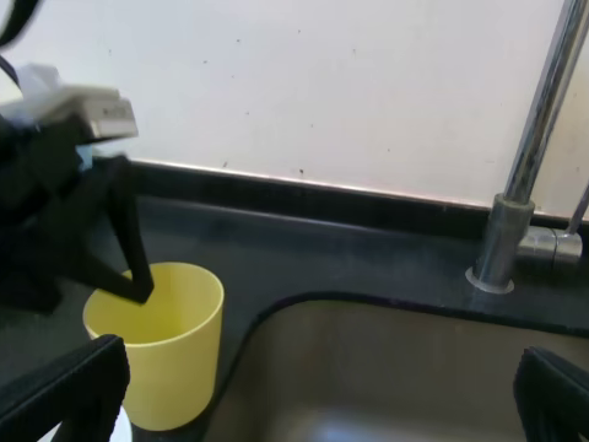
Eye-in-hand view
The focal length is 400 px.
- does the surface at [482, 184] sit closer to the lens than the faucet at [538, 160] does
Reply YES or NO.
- NO
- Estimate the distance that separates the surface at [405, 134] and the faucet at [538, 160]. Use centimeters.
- That's roughly 15.5 cm.
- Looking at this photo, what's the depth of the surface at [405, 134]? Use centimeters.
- 45.6 cm from the camera.
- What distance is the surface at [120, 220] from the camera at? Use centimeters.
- Approximately 21.8 cm.
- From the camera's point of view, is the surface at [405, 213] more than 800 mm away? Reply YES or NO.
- NO
